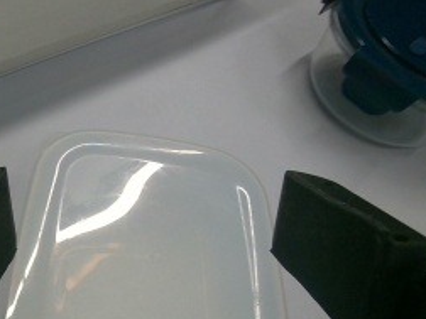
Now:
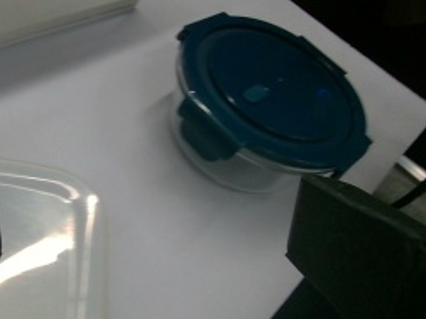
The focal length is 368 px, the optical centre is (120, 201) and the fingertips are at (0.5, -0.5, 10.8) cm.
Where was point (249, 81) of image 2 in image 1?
[410, 35]
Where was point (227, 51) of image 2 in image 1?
[382, 8]
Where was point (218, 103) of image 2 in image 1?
[388, 58]
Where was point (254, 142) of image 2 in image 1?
out of view
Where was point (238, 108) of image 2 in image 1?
[409, 62]
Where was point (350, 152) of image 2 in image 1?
out of view
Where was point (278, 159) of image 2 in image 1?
out of view
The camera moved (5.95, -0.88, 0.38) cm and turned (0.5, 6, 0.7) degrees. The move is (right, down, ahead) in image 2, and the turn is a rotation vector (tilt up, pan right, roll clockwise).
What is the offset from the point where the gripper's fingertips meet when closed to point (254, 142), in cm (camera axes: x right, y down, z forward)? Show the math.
Match in image 1: out of view, so can't triangulate
Depth by eye ≈ 23.1 cm
Right of the camera = (x - centre x) * depth / focal length = (254 - 120) * 23.1 / 368 = 8.4 cm
Down from the camera = (y - centre y) * depth / focal length = (142 - 201) * 23.1 / 368 = -3.7 cm
Offset = (right, down, depth) - fingertips = (8.4, -3.7, 23.1) - (0.5, -0.5, 10.8) = (7.9, -3.2, 12.3) cm
Between the fingers? no
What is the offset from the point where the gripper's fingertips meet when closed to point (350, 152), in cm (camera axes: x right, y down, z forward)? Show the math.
Match in image 1: out of view, so can't triangulate
Depth by eye ≈ 24.9 cm
Right of the camera = (x - centre x) * depth / focal length = (350 - 120) * 24.9 / 368 = 15.6 cm
Down from the camera = (y - centre y) * depth / focal length = (152 - 201) * 24.9 / 368 = -3.3 cm
Offset = (right, down, depth) - fingertips = (15.6, -3.3, 24.9) - (0.5, -0.5, 10.8) = (15.1, -2.8, 14.1) cm
Between the fingers? no
